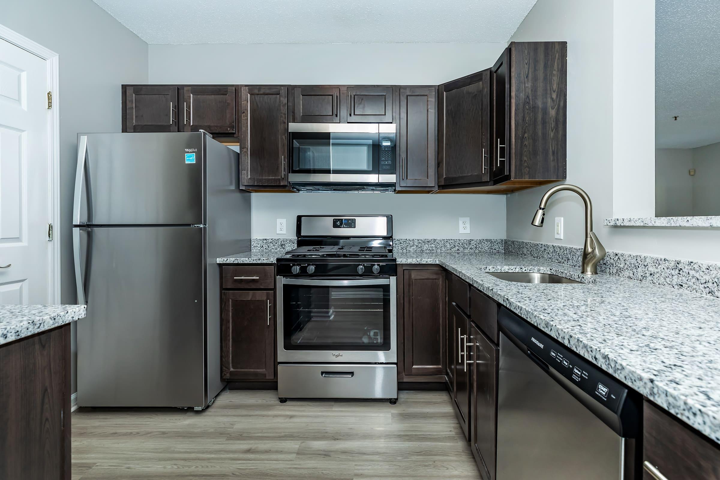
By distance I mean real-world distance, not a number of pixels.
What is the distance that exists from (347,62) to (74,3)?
5.86ft

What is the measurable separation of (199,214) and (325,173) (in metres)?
0.85

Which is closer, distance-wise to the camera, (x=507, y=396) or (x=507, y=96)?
(x=507, y=396)

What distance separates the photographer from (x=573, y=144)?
1880 millimetres

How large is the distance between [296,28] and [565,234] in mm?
2308

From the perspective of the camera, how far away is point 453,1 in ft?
7.47

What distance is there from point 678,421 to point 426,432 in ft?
5.38

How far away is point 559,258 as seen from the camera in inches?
77.6

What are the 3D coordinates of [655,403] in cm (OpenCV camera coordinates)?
(44, 24, 53)

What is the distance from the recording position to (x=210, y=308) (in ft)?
7.11

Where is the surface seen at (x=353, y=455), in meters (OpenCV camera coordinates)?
(-0.03, 1.05, 1.73)

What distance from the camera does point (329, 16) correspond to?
2.46 m

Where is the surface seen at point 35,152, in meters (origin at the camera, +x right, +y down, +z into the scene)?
(-1.77, -0.48, 1.94)

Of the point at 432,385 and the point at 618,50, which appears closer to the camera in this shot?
the point at 618,50

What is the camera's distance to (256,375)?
7.59 feet

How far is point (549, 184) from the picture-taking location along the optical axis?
2.14m

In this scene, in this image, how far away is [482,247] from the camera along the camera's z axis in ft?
9.41

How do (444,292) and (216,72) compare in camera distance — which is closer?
(444,292)

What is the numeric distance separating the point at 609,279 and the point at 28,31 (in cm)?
311

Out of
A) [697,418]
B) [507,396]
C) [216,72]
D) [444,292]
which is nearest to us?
[697,418]

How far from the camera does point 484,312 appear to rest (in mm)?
1415

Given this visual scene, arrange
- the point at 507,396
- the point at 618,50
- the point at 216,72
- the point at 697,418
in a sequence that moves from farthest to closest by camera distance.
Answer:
1. the point at 216,72
2. the point at 618,50
3. the point at 507,396
4. the point at 697,418

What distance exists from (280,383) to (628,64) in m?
2.47
